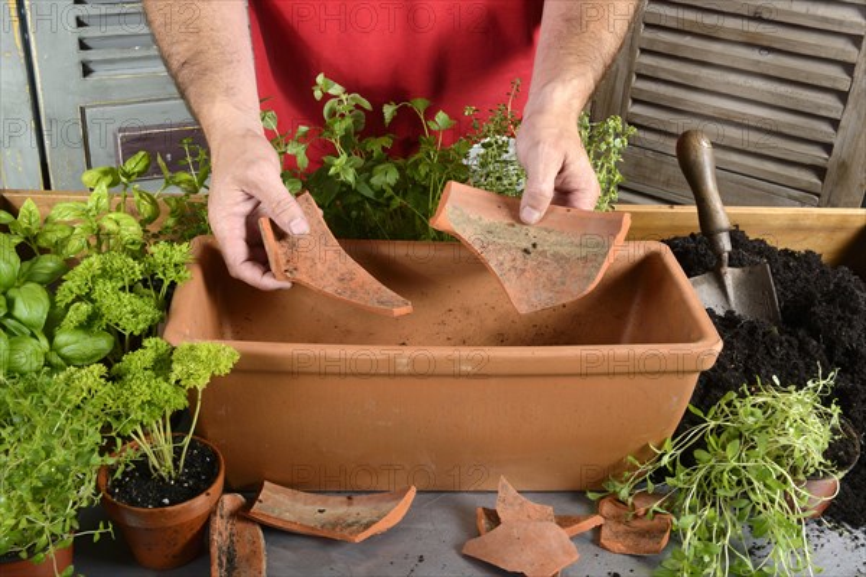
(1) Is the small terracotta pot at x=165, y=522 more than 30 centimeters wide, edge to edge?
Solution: No
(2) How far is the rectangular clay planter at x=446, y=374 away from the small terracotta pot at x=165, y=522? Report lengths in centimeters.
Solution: 27.0 centimeters
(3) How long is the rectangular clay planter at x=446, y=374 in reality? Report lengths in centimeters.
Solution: 49.7 centimeters
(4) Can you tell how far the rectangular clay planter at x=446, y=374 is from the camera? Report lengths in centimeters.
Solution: 116.4 centimeters
